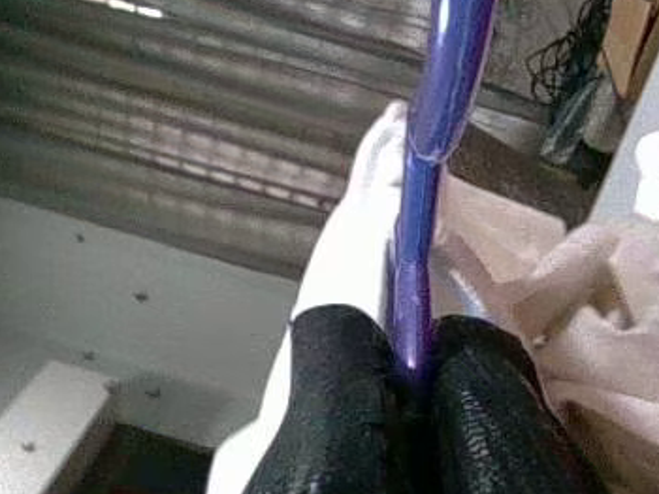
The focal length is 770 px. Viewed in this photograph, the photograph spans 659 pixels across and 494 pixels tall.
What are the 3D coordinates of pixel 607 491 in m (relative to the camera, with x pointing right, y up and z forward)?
(0.025, -0.022, 0.067)

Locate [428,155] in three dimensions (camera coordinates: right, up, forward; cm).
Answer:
(1.1, 1.0, 8.1)

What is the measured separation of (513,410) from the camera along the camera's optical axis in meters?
0.071

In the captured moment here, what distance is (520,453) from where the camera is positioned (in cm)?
6.6

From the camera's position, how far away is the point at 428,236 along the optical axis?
0.095 m

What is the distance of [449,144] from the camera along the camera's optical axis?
0.080 metres

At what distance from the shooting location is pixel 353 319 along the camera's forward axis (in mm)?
89

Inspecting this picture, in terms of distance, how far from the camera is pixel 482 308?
101mm

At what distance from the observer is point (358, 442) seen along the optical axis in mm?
66

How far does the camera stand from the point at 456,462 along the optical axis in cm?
6.9

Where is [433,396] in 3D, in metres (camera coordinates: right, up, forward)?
(0.011, -0.016, 0.080)

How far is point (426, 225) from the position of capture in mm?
93

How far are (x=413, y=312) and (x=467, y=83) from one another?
0.092ft
